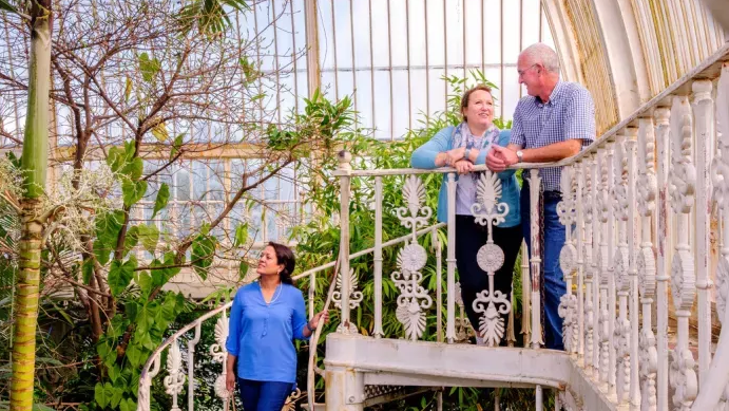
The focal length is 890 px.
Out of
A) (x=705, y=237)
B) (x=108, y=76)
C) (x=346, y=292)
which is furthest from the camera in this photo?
(x=108, y=76)

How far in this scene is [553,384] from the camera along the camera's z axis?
159 inches

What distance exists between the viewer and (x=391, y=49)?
40.1 ft

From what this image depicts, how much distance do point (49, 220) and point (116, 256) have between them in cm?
183

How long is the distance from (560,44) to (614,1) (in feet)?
9.92

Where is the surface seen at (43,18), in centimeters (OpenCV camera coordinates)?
(-164, -95, 459)

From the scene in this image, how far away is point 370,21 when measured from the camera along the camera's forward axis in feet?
39.9

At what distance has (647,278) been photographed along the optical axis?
2377 millimetres

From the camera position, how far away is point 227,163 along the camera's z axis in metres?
7.55

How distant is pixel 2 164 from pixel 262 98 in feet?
7.96

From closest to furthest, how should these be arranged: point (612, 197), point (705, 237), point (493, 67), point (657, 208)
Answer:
point (705, 237)
point (657, 208)
point (612, 197)
point (493, 67)

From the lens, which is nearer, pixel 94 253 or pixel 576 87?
pixel 576 87

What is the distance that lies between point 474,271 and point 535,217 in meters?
0.43

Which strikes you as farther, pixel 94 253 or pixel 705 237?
pixel 94 253

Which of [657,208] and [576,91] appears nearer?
[657,208]

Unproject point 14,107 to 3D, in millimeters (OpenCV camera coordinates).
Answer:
(-2618, -733, 6719)

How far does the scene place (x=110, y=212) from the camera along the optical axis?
18.6 feet

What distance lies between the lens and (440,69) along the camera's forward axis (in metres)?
12.1

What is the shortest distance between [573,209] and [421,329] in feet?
3.78

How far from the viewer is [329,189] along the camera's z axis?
7277 millimetres

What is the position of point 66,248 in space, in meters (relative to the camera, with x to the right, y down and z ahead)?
(-2.20, 0.32, 6.63)

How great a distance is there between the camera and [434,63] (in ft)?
39.8

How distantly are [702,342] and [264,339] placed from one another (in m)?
3.51
